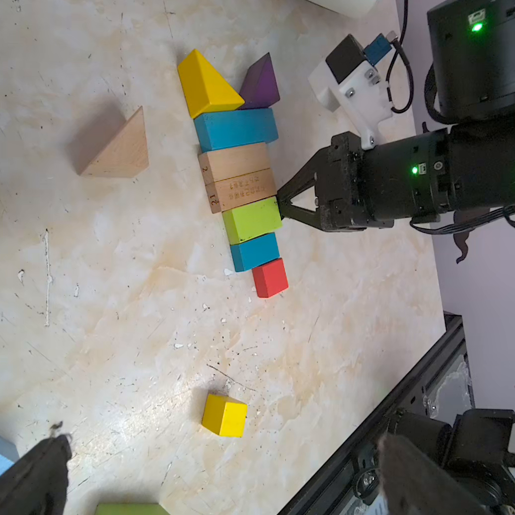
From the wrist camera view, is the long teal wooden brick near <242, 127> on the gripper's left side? No
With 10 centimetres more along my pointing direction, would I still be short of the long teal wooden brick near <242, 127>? Yes
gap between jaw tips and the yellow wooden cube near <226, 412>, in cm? 18.3 centimetres
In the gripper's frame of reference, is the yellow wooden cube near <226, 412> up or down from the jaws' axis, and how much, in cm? Down by 13.0 centimetres
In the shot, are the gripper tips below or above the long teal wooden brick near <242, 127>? Below
